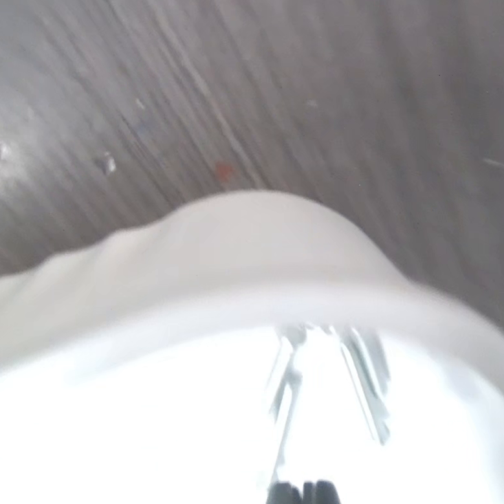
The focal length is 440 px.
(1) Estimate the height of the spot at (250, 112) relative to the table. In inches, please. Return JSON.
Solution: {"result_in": 0.0}
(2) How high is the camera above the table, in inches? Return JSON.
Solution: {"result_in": 4.1}
